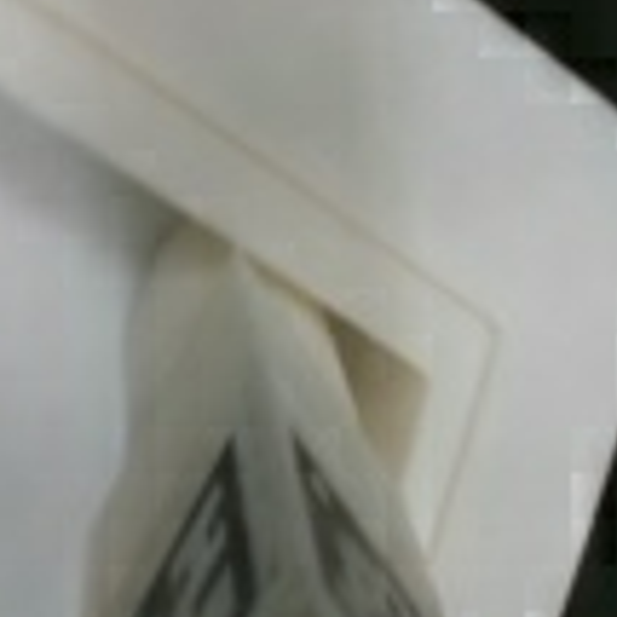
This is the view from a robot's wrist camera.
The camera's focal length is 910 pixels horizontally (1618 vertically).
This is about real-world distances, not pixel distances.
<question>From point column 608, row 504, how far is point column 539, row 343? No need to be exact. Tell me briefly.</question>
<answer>About 0.05 m, straight-line.</answer>
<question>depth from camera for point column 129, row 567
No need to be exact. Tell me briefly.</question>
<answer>Maybe 0.10 m.</answer>
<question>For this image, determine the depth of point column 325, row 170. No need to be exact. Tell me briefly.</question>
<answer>The camera is 0.11 m from point column 325, row 170.</answer>
